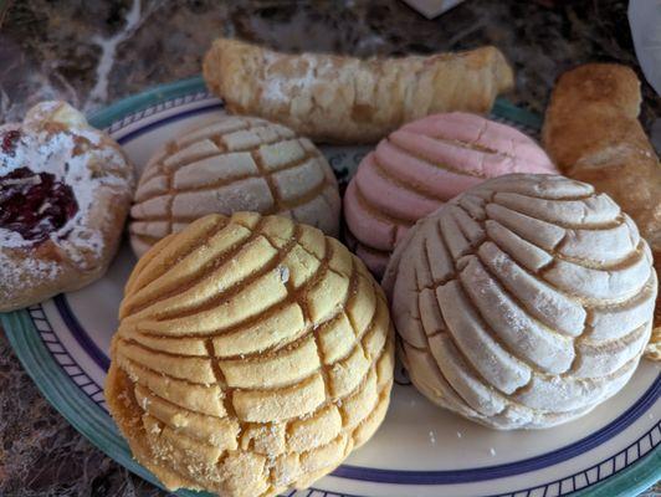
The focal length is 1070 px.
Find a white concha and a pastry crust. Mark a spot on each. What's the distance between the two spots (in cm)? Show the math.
White concha: pixel (523, 301), depth ≈ 39.5 cm
Pastry crust: pixel (351, 88), depth ≈ 53.6 cm
Offset across the image ≈ 11.7 cm
Depth offset = 53.6 - 39.5 = 14.1 cm
Straight-line distance = sqrt(offset across the image^2 + depth offset^2) = sqrt(11.7^2 + 14.1^2) = 18.3 cm
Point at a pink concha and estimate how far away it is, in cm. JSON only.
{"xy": [429, 174], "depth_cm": 46.3}
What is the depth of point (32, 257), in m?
0.472
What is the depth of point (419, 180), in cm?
46.5
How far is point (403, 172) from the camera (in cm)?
46.9
